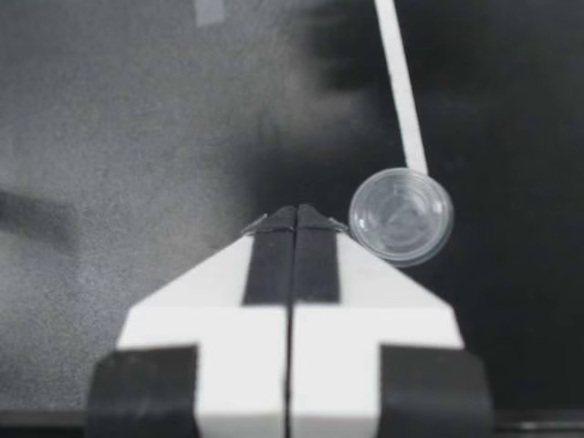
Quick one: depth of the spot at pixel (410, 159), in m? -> That's 0.294 meters.
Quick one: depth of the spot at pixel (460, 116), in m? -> That's 0.294 meters.
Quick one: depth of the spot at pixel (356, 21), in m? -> That's 0.326 meters.
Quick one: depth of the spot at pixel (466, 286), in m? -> That's 0.272 meters.
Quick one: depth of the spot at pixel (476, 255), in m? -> That's 0.274 meters.
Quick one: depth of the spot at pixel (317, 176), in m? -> That's 0.305 meters.
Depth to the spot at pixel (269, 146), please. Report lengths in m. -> Its depth is about 0.318 meters.
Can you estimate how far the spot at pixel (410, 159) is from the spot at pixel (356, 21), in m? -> Somewhere around 0.090 meters.
